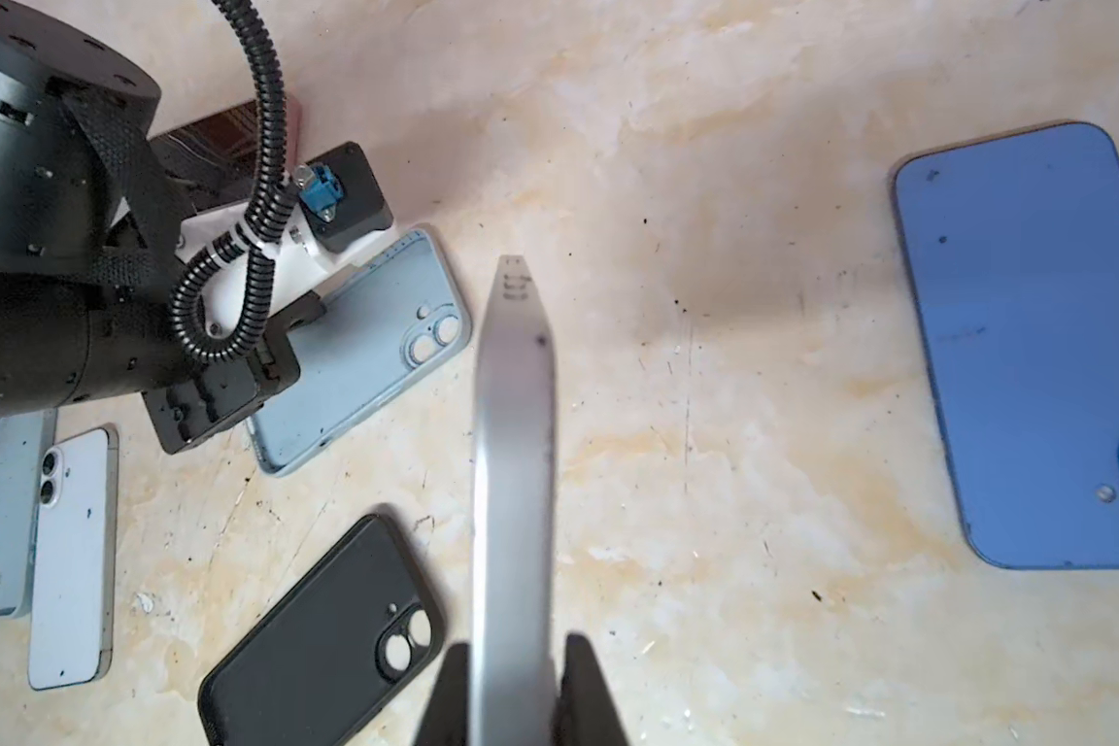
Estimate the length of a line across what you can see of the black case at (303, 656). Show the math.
Actual size ≈ 7.8 cm
Edges: (264, 616), (367, 722)
Size in the image = √((367 − 264)² + (722 − 616)²) = 148 px
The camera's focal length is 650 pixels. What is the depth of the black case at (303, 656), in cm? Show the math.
Distance = focal length × actual size / size in the image = 650 × 7.8 / 148 = 34.3 cm
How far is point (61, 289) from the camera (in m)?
0.223
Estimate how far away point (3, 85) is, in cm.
17.1
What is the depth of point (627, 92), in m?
0.333
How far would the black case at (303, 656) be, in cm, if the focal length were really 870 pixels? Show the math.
Distance = focal length × actual size / size in the image = 870 × 7.8 / 148 = 45.9 cm
